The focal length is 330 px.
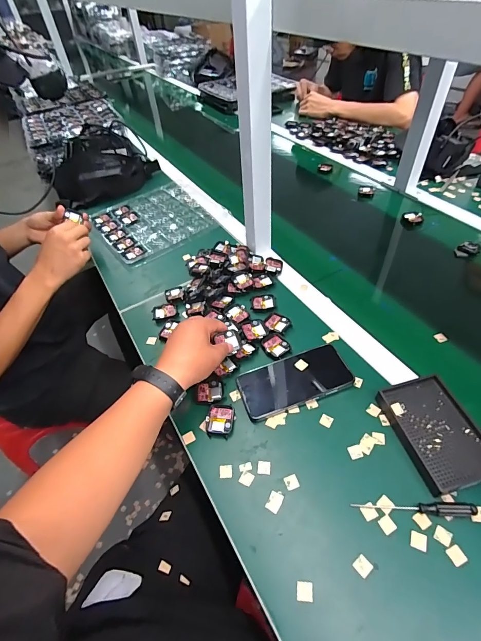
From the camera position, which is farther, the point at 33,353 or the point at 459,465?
the point at 33,353

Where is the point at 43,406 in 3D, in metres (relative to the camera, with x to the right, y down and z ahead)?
(-0.442, 0.192, 0.751)

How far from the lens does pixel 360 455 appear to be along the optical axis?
42.9 cm

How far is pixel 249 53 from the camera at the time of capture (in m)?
0.465

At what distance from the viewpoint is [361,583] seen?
0.345 meters

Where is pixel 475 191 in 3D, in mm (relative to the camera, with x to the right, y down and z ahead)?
(587, -322, 836)

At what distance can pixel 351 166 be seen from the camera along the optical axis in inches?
38.05

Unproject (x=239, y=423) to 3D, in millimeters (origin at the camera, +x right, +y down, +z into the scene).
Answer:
(-1, 145, 470)

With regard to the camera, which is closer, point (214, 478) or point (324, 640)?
point (324, 640)

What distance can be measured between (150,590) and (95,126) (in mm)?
1159

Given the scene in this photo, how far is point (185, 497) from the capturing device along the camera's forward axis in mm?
564

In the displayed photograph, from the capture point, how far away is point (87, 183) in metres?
0.934

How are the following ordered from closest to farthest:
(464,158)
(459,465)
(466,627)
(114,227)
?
(466,627) → (459,465) → (114,227) → (464,158)

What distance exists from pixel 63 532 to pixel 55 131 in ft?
3.647

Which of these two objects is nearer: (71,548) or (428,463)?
(71,548)

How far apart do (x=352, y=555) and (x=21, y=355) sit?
27.52 inches

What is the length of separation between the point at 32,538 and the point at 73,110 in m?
1.262

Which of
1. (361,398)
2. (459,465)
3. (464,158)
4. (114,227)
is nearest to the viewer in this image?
(459,465)

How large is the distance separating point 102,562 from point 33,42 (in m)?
2.821

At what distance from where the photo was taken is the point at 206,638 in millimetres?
375

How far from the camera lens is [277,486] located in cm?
41.3

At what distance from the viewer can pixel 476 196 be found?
817 millimetres

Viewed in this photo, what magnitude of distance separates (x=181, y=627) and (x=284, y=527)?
0.551 ft
